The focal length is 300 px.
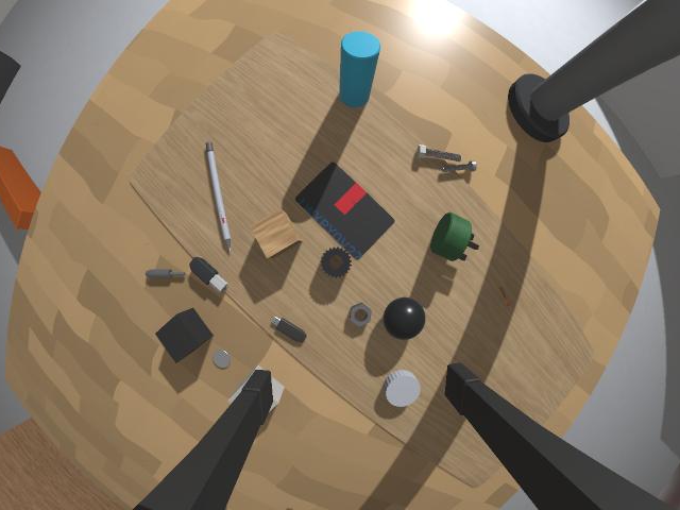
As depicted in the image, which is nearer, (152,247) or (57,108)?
(152,247)

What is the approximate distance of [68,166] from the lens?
0.277m

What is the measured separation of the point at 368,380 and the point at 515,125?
0.337 metres

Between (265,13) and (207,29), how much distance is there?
0.257 ft

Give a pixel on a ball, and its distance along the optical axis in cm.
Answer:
[404, 318], 24.6 cm

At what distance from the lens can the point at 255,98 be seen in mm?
280

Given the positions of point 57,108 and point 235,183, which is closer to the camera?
point 235,183

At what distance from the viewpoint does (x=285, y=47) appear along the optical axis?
280 millimetres

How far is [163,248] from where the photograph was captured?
0.281 m

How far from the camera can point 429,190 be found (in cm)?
28.5

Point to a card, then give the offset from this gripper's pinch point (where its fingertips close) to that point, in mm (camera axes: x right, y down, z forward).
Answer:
[344,209], offset (-4, -98, 168)

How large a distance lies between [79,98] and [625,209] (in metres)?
1.934

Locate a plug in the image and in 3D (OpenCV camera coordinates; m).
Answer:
(289,329), at (-0.049, 0.073, 0.277)

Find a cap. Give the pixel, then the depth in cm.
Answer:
(402, 388), 27.0 cm

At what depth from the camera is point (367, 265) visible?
284mm

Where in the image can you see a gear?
[344,261]

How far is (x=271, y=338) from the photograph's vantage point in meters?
0.284

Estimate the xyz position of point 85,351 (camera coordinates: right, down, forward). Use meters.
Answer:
(-0.344, 0.130, 0.280)

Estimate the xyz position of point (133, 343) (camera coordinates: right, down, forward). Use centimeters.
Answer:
(-24.6, 10.6, 28.1)

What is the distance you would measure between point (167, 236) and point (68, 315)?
21.3 centimetres

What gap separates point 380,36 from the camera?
0.931 feet

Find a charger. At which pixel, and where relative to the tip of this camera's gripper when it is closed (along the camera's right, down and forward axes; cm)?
(453, 237), offset (8.9, -7.0, 12.9)
